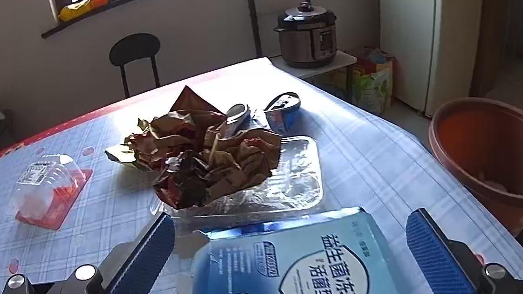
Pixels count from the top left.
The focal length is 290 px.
Depth estimate for the rice cooker at (307, 31), please. I need it in centimetres.
=> 118.7 centimetres.
Let me know whether the rice cooker at (307, 31) exceeds 50 centimetres in width.
=> No.
Estimate the camera's range to the brown round bin at (493, 147). I need it in centimetres.
=> 46.8 centimetres.
